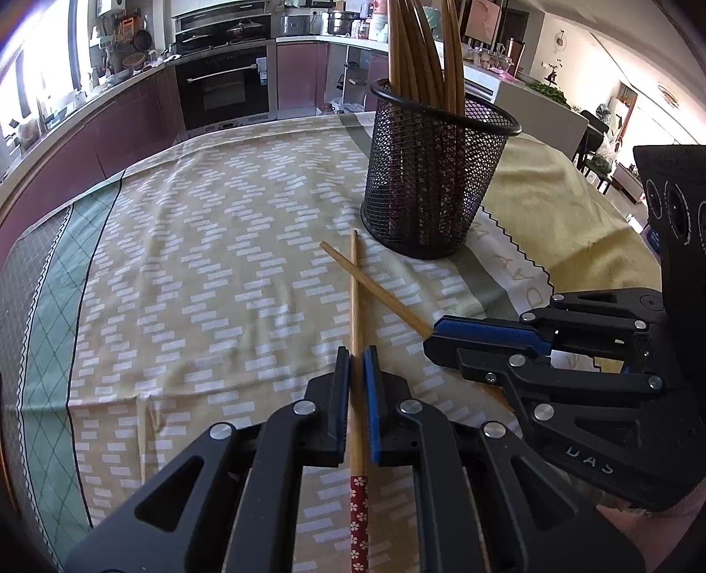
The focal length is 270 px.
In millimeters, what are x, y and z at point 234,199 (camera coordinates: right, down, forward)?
(-97, -68, 195)

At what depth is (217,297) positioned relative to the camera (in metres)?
0.143

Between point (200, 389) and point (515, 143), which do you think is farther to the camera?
point (515, 143)

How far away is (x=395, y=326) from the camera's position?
0.143m

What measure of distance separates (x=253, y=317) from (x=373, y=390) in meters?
0.080

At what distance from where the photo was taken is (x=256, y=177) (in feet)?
0.704

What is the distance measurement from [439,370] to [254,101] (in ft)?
8.061

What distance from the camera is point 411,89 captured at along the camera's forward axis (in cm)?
13.8

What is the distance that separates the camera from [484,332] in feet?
0.377

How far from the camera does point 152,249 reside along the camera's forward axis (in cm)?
15.8

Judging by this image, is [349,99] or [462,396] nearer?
[462,396]

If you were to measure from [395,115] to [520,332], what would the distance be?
0.120 metres

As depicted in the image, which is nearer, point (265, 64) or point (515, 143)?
point (515, 143)

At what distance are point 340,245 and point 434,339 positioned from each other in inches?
3.40

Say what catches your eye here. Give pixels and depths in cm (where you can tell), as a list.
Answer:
- wooden chopstick [355, 309]: 14.2 cm
- black mesh holder [435, 176]

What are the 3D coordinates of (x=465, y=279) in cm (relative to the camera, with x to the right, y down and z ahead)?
(7.1, -0.4, 16.6)

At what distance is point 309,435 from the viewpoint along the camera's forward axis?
0.071 m

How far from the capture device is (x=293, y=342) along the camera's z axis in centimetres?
13.3
